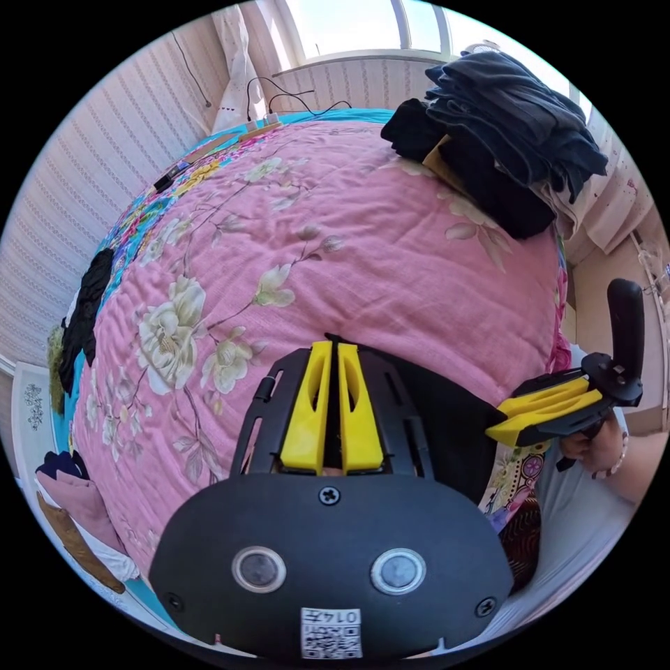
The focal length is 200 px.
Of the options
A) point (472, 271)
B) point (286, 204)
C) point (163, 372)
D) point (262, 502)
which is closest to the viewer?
point (262, 502)

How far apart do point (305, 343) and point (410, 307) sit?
0.110 metres

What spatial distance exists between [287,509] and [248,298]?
22.0 cm

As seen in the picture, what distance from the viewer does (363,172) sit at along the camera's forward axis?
0.899 feet

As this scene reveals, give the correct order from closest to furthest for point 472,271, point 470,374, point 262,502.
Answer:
1. point 262,502
2. point 470,374
3. point 472,271

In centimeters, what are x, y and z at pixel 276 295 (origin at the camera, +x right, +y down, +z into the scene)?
(-6.8, -5.2, 20.9)

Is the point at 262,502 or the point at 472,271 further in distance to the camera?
the point at 472,271

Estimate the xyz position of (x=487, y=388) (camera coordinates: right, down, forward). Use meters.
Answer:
(0.150, 0.046, 0.159)

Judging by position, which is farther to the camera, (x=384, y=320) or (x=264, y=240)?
(x=264, y=240)

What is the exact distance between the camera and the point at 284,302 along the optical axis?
0.205 m

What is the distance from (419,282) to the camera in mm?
194

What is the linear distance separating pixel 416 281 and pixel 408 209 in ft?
0.405

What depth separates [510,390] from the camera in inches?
6.06

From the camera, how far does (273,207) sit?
27.2 cm

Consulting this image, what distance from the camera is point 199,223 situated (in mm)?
290

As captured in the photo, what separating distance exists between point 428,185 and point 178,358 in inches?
18.23

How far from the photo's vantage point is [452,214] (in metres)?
0.219

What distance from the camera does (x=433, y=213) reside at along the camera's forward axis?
221 mm

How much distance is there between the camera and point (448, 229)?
0.211 m

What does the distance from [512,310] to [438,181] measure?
25.1 cm

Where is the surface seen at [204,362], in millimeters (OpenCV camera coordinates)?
(-160, 25, 206)

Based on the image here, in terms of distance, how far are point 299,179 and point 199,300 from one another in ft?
0.926
